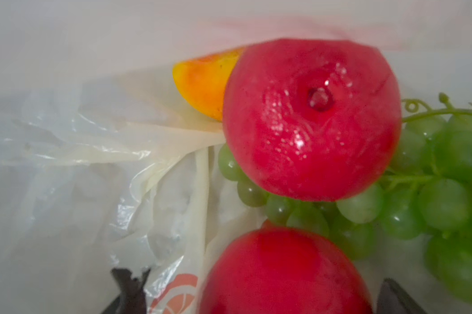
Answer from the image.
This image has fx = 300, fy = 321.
If they were matching objects, which would take up fewer pixels in this wrist-camera shot, the red fruit @ (312, 96) or the orange fruit @ (201, 75)?
The orange fruit
With left and right reversed by mistake, which of the orange fruit @ (201, 75) or the red fruit @ (312, 96) would be picked as 'the one on the right'?
The orange fruit
Suppose the orange fruit @ (201, 75) is dragged straight away from the red fruit @ (312, 96). Which way does it move in the camera's view, left or right?
Left
